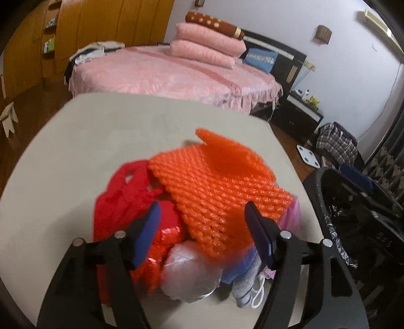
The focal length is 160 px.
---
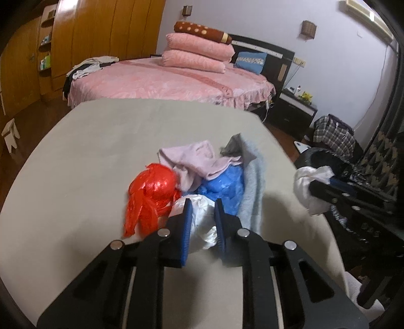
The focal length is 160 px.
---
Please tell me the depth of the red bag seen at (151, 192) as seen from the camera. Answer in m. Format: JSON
{"result_m": 0.148}
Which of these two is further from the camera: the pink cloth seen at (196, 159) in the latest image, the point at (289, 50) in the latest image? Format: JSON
{"result": "point at (289, 50) in the latest image"}
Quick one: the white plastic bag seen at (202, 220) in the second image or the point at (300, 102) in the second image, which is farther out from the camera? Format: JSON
{"result": "point at (300, 102) in the second image"}
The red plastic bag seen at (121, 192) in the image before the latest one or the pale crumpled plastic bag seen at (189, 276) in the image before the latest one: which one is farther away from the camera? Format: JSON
{"result": "red plastic bag"}
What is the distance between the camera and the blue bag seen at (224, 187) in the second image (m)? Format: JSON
{"result_m": 0.174}
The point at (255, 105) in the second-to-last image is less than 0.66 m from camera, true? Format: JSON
{"result": false}
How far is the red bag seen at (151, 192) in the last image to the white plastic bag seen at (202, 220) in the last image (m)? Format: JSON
{"result_m": 0.062}
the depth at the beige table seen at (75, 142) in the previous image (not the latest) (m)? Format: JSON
{"result_m": 0.200}
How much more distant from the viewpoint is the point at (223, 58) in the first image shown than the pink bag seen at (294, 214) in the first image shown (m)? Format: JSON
{"result_m": 0.969}
